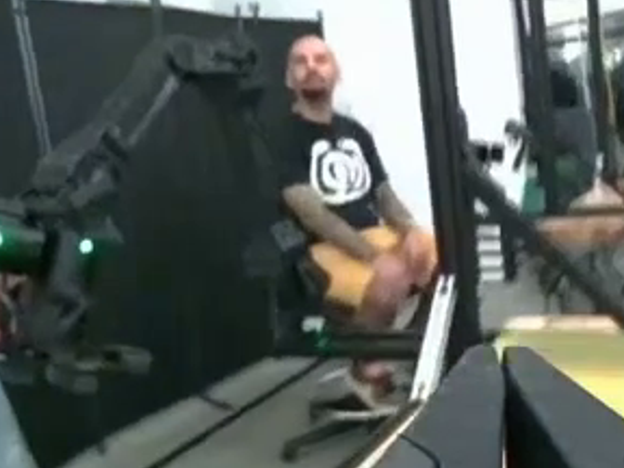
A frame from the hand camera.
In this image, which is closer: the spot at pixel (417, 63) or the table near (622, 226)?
the spot at pixel (417, 63)

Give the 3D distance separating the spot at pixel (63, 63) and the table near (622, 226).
about 8 ft

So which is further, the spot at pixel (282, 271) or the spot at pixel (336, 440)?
the spot at pixel (336, 440)

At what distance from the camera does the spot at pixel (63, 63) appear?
about 10 ft

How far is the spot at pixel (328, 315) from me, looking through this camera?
about 3 ft

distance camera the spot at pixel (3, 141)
about 9 ft

